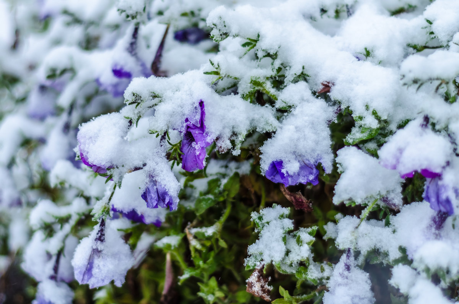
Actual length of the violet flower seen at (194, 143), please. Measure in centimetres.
5.2
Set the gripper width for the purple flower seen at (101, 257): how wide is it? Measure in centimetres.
5.1
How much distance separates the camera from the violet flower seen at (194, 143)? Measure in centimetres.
34.8
